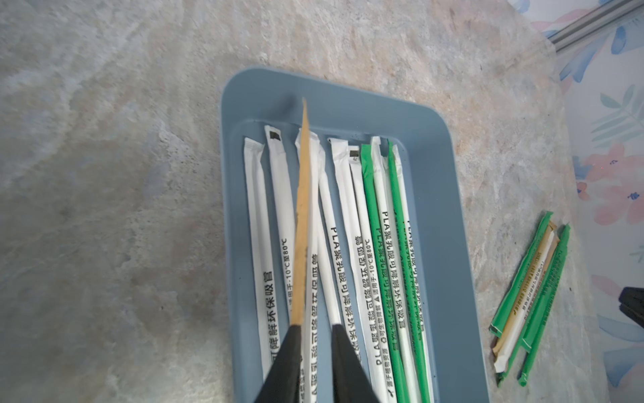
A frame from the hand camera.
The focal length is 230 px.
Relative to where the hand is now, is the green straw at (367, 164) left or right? right
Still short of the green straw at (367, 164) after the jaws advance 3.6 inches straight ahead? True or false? True.
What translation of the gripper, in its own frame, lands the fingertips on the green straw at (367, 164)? 1.6 inches to the right, 1.3 inches up and 4.5 inches forward.
